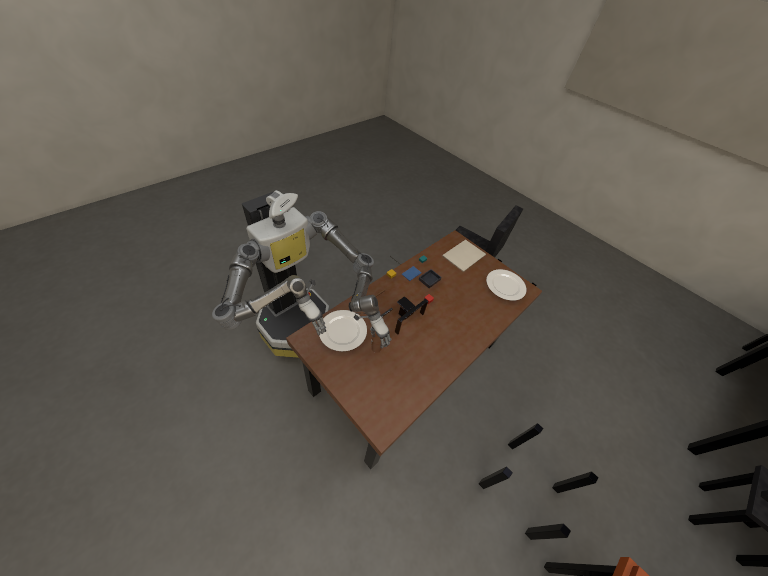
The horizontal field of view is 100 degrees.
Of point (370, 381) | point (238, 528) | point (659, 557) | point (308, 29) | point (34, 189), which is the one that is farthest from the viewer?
point (308, 29)

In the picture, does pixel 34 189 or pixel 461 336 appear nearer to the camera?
pixel 461 336

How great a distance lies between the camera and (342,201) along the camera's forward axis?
3916 mm

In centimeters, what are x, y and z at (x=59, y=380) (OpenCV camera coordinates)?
(-230.3, 65.6, 228.3)

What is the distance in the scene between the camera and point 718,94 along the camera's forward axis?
268.9 centimetres

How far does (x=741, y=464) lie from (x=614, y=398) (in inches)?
36.02

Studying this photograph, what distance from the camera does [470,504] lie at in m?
2.065

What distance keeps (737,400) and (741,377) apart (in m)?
0.297

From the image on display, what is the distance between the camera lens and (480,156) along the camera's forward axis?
4617 mm

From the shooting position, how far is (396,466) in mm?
2159

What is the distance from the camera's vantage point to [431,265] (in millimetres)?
2302

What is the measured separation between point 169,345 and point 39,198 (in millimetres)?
2222

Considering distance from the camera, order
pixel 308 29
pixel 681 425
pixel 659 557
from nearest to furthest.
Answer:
pixel 659 557, pixel 681 425, pixel 308 29

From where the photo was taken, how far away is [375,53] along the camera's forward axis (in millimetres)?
4712

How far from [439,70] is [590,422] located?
4563 mm

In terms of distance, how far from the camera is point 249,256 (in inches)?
65.58

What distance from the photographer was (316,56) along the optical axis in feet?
13.598

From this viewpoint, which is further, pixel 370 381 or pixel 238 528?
pixel 238 528

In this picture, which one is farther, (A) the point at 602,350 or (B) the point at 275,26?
(B) the point at 275,26

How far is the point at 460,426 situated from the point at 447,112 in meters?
4.251

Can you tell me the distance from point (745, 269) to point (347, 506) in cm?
420.7

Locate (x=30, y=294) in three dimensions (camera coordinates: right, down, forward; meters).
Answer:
(-2.953, 0.054, 2.687)

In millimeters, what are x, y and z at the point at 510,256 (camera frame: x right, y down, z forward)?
(1416, -353, 3600)
